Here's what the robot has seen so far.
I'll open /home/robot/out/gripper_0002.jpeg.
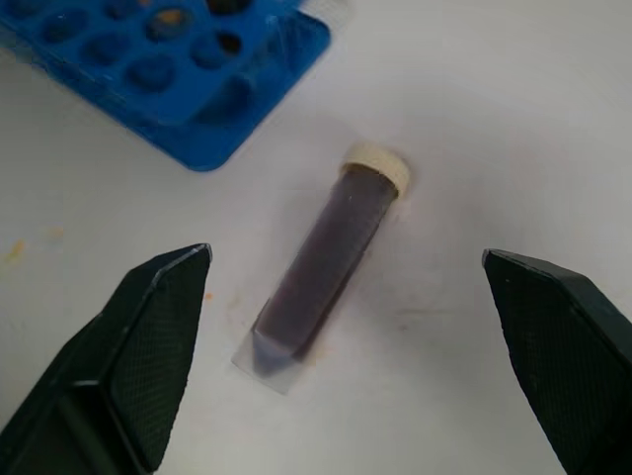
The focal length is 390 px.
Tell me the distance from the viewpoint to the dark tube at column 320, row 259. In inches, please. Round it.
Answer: 7
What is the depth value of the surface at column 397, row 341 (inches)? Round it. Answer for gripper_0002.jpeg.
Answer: 7
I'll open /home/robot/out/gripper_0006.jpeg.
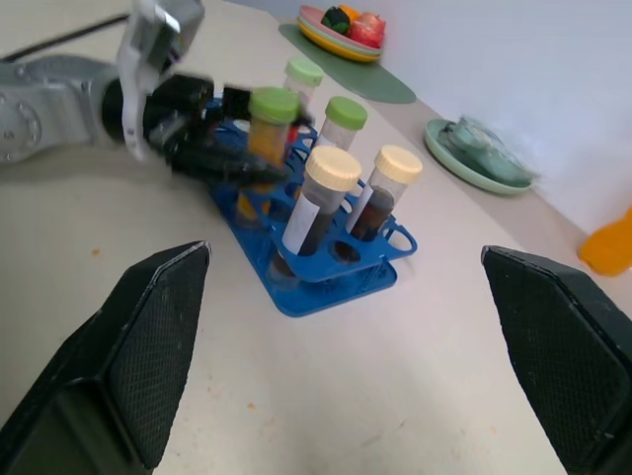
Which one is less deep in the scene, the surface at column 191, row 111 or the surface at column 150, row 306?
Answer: surface at column 150, row 306
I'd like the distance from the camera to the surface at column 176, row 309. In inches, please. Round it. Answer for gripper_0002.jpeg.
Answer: 3
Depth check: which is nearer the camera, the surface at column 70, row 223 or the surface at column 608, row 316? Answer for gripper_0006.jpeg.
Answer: surface at column 608, row 316
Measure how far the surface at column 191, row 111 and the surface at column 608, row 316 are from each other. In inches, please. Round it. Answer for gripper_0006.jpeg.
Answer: 11
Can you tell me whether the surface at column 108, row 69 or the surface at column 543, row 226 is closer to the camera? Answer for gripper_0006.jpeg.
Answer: surface at column 108, row 69
